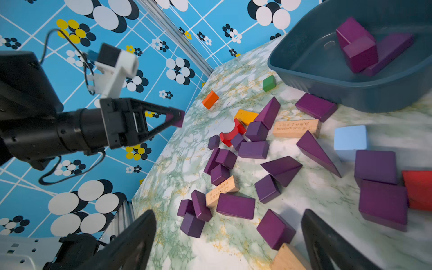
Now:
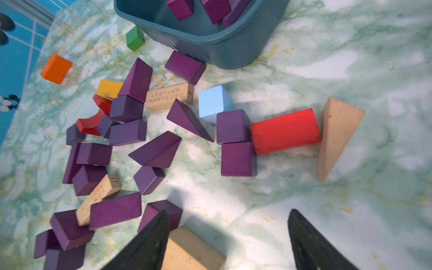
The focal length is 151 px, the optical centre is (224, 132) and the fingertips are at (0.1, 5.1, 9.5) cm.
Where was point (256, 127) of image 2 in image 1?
[413, 175]
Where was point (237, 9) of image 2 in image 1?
[384, 61]
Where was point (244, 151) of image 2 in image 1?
[397, 196]
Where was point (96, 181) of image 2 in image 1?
[224, 178]
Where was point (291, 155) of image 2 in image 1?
out of view
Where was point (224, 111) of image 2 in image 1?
[367, 150]
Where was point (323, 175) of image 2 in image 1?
out of view
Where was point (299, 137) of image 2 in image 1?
out of view
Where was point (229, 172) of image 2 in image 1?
[372, 212]
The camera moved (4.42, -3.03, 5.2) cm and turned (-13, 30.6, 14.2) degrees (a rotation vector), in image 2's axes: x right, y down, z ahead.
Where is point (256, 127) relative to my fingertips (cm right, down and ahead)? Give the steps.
In image 1: (413, 175)
Lens distortion: small
Corrected for the turn = (413, 175) rotated by (13, -30.6, -14.2) degrees = (281, 108)
Parallax in x = 281 - 256 = 25 px
Pixels from centre = 281 - 224 = 57 px
Depth = (focal length * move right - pixels from centre * move ahead) / parallax = (151 * 4.42 - 57 * 5.2) / 25 = (667.42 - 296.4) / 25 = 371.02 / 25 = 14.8 cm
Right of the camera = (x - centre x) * depth / focal length = (256 - 224) * 14.8 / 151 = 3.1 cm
Down from the camera = (y - centre y) * depth / focal length = (127 - 132) * 14.8 / 151 = -0.5 cm
Offset = (right, down, depth) - fingertips = (3.1, -0.5, 14.8) - (0.1, 5.1, 9.5) = (3.0, -5.6, 5.3) cm
Is that point where the fingertips would close? no
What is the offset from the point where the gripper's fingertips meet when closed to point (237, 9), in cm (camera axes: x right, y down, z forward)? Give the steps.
In image 1: (384, 61)
Lens distortion: small, but non-square pixels can throw off triangulation
Depth by eye ~ 20.3 cm
Right of the camera ~ 1.7 cm
Down from the camera ~ -15.4 cm
Offset = (right, down, depth) - fingertips = (1.7, -15.4, 20.3) - (0.1, 5.1, 9.5) = (1.6, -20.5, 10.8) cm
Is that point where the fingertips would close? no
